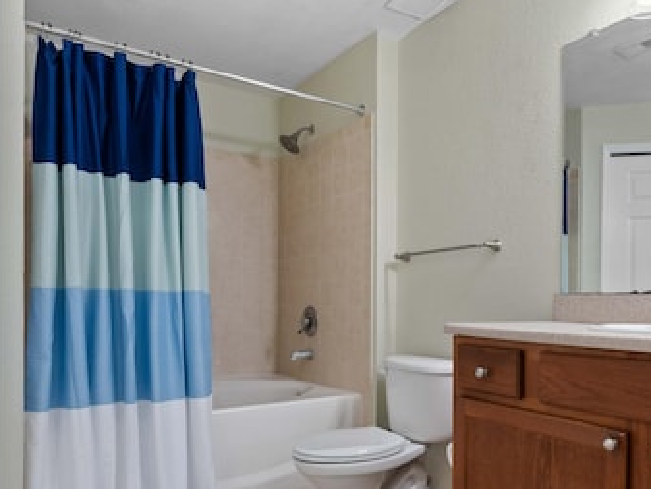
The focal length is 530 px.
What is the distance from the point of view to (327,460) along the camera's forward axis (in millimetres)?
1795

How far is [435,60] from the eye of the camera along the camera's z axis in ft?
8.00

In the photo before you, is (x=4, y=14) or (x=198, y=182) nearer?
(x=4, y=14)

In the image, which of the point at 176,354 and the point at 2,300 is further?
the point at 176,354

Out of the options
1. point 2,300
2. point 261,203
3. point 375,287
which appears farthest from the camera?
point 261,203

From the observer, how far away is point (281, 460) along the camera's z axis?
2.34 metres

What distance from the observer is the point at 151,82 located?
2267 mm

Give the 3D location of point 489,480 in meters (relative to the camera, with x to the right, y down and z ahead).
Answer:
(0.42, 0.61, 1.28)

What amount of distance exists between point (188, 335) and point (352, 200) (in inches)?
42.1

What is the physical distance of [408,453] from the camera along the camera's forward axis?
192cm

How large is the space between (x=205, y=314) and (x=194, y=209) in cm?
42

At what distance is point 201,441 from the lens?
83.0 inches

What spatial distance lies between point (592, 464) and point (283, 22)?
2.30 metres

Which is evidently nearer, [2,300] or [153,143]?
[2,300]

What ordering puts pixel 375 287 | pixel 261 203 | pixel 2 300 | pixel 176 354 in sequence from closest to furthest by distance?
pixel 2 300, pixel 176 354, pixel 375 287, pixel 261 203

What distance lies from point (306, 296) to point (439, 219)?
108 centimetres

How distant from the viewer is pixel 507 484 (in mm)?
1226

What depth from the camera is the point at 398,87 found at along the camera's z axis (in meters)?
2.68

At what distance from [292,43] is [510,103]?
49.7 inches

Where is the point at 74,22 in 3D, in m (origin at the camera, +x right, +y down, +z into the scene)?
(-1.14, -1.01, 2.74)

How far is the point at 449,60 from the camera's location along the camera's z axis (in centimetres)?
236

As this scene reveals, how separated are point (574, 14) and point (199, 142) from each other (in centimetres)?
149

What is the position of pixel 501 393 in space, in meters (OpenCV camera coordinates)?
(0.45, 0.38, 1.27)
